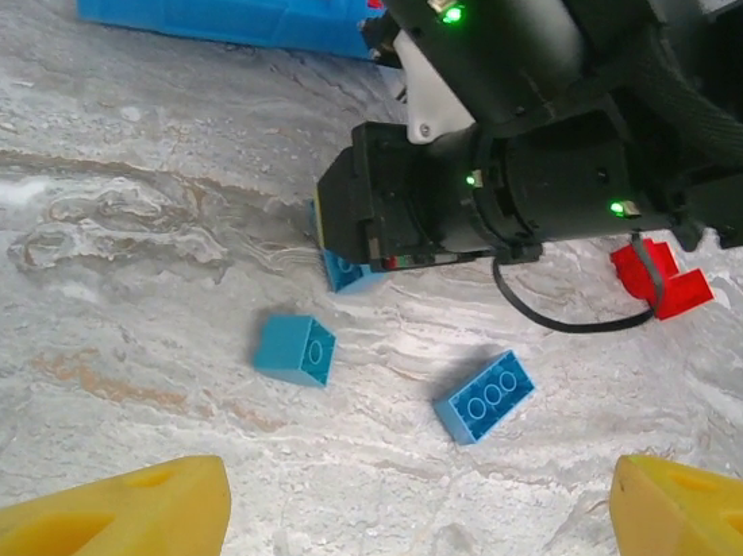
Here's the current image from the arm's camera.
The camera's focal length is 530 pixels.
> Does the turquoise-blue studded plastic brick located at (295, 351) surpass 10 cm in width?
nope
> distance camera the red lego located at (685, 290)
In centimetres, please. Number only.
46.8
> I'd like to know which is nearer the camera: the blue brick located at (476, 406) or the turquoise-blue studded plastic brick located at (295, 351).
turquoise-blue studded plastic brick
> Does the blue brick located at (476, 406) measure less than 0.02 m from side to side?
nope
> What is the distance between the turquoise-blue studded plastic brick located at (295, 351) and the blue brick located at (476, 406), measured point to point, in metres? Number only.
0.123
